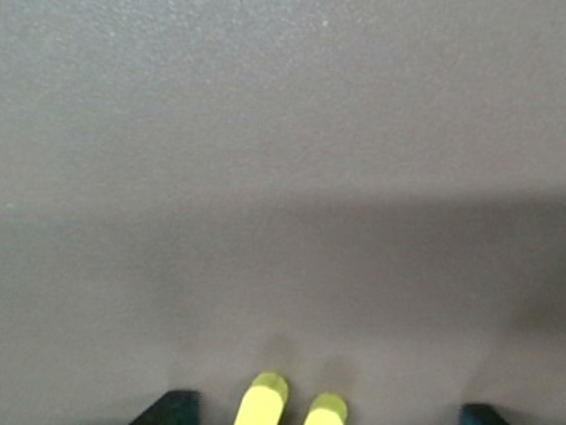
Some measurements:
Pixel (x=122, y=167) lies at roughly 146 mm from the camera.
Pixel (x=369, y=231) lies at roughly 136 mm from the camera.
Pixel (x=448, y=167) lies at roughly 130 mm from the camera.
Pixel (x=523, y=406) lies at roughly 136 mm from the camera.
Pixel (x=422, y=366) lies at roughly 139 mm from the camera.
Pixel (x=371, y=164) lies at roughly 133 mm from the camera.
